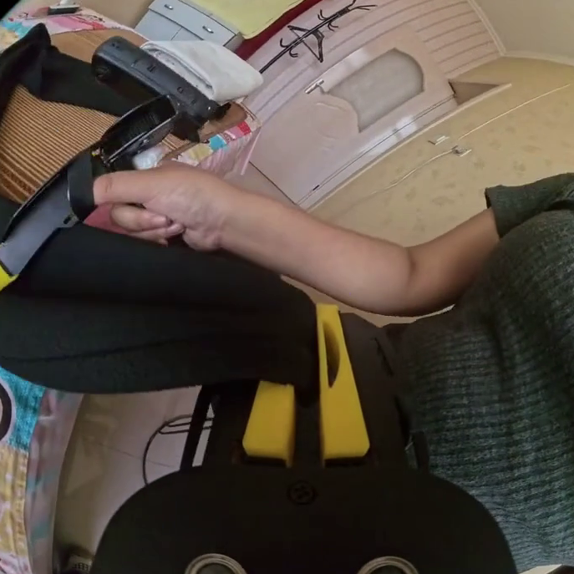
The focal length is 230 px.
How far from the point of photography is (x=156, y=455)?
0.642 m

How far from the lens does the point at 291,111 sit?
2.010 metres

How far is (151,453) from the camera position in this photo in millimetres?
636

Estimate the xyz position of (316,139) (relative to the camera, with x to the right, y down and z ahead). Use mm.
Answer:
(268, -1554, 2195)

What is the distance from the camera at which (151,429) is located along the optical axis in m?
0.682

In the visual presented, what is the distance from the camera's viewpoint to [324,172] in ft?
8.018

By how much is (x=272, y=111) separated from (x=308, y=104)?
36.1 cm

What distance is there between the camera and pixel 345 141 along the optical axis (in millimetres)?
2170

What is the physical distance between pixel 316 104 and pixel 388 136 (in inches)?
31.95

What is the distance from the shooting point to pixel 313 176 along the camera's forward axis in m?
2.498

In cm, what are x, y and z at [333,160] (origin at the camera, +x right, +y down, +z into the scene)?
(47.7, -138.3, 233.8)

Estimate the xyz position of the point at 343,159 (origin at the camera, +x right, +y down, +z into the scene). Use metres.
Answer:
(0.582, -1.399, 2.309)

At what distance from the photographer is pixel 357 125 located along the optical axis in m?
2.034

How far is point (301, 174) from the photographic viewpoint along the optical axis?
249.9cm
